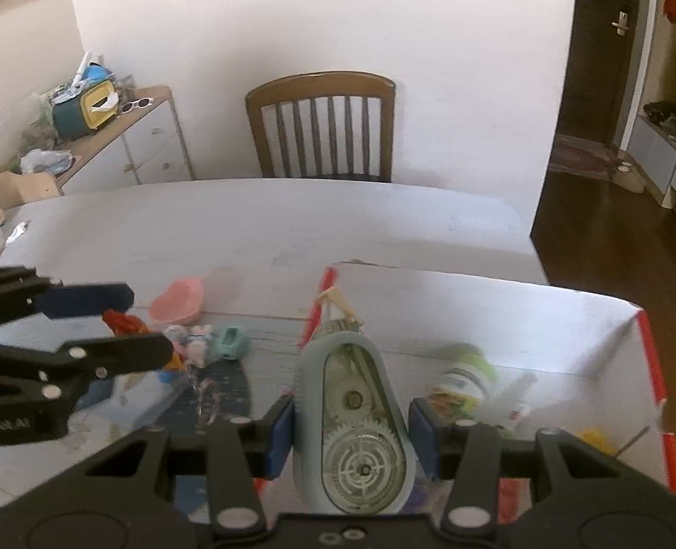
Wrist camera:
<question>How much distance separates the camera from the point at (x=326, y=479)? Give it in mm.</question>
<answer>114 mm</answer>
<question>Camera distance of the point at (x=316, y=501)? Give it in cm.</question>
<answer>11 cm</answer>
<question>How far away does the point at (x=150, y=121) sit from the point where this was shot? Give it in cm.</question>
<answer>111 cm</answer>
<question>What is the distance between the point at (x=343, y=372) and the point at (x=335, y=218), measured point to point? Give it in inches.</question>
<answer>17 in</answer>
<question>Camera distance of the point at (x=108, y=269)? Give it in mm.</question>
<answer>535 mm</answer>
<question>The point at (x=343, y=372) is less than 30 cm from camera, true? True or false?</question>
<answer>true</answer>
